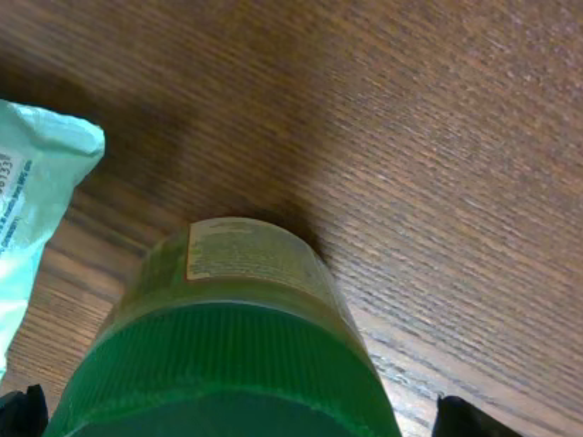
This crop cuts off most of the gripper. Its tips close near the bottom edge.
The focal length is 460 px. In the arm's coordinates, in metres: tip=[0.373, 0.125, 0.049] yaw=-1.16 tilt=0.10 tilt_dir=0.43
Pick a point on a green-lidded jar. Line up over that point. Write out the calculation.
Green-lidded jar: at (224, 415)
Where the gripper would land: (229, 302)
Error right in the picture ~ 0.000 m
Error up in the picture ~ 0.020 m, ignoring height (the point only appears below the landing spot because of the viewpoint)
Picture right, in the arm's axes = (cos(yaw), sin(yaw)) = (cos(-1.16), sin(-1.16)) = (0.399, -0.917)
Picture up, in the arm's axes = (-sin(yaw), cos(yaw)) = (0.917, 0.399)
Move = error right * picture right + error up * picture up = 0.000 * (0.399, -0.917) + 0.020 * (0.917, 0.399) = (0.018, 0.008) m
Target = tip + move = (0.373, 0.125) + (0.018, 0.008) = (0.391, 0.133) m
Distance to move = sqrt(0.018**2 + 0.008**2) = 0.01970 m
Already lined up (within 0.02 m)? 0.01970 < 0.02, so yes
